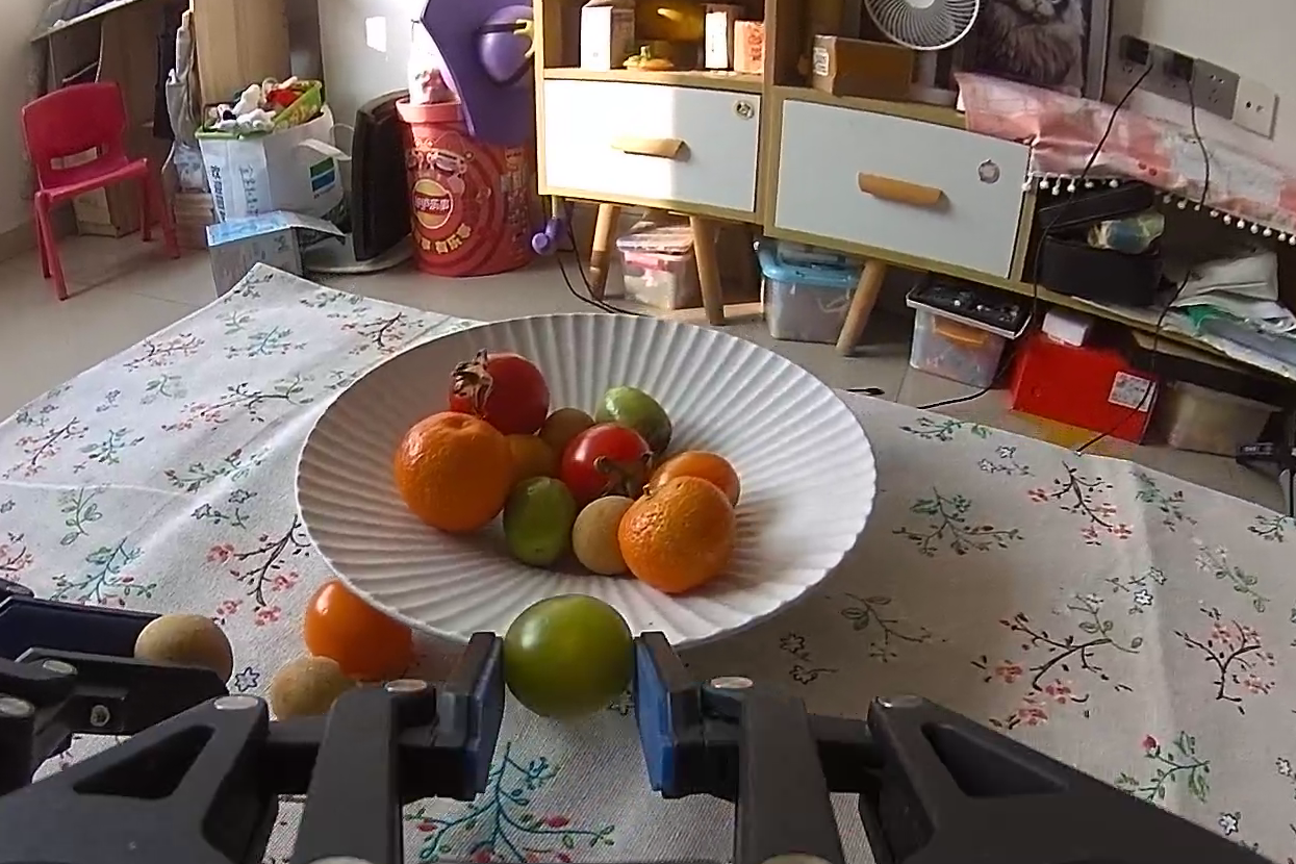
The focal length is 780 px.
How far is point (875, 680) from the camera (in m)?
0.231
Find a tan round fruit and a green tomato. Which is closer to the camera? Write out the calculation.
Tan round fruit: at (603, 534), depth: about 25.6 cm
Green tomato: at (566, 656), depth: about 12.9 cm
Depths: 12.9 < 25.6
Closer to the camera: green tomato
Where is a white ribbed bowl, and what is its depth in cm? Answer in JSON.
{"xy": [792, 430], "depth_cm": 29.8}
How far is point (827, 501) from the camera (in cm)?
25.5
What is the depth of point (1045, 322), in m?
0.952
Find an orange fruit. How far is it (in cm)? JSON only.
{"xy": [355, 628], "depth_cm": 22.9}
